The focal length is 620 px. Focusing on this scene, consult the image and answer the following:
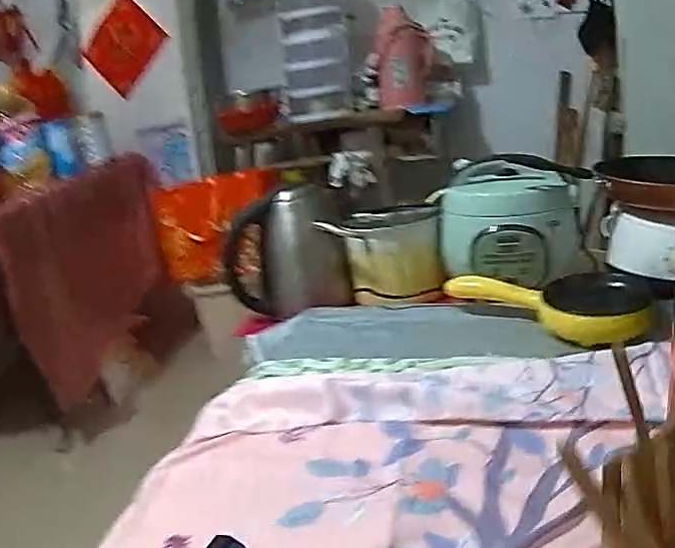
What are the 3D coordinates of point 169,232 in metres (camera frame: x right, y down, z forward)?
(-0.596, -0.154, 2.120)

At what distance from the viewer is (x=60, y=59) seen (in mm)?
2695

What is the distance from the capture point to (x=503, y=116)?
2.359m

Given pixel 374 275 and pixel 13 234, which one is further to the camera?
pixel 13 234

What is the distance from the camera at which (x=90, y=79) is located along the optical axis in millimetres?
2420

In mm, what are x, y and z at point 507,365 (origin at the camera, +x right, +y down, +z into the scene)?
(182, 98, 639)

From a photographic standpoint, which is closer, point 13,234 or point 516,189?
point 516,189

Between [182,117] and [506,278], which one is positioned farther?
[182,117]

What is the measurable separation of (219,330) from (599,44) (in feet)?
5.682

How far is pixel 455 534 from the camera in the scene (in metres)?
0.426

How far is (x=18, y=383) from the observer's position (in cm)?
233.1

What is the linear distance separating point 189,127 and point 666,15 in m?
1.832

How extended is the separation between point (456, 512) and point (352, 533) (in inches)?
3.34

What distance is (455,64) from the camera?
7.384 ft

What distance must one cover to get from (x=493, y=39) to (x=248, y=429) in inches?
81.80

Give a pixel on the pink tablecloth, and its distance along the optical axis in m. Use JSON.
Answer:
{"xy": [401, 488], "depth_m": 0.496}

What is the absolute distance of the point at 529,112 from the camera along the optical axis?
7.626 feet

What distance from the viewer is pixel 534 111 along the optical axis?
2.319 metres
